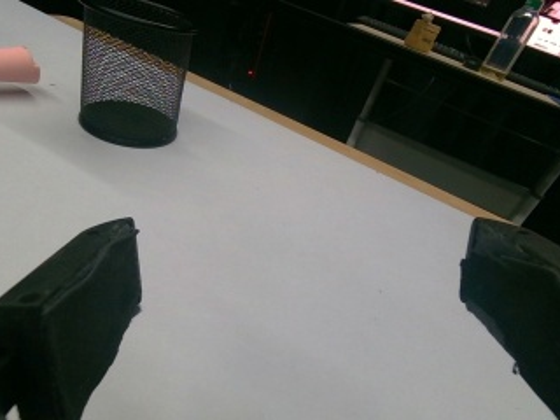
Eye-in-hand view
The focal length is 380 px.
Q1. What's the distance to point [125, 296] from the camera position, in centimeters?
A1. Around 8.4 centimeters.

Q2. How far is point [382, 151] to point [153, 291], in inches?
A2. Around 65.0 inches.

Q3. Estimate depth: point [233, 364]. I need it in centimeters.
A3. Around 17.7 centimeters.

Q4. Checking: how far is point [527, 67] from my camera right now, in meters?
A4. Around 1.391 meters.

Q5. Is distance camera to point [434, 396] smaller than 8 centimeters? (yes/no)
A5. No.

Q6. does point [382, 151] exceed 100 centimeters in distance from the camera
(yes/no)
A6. Yes.

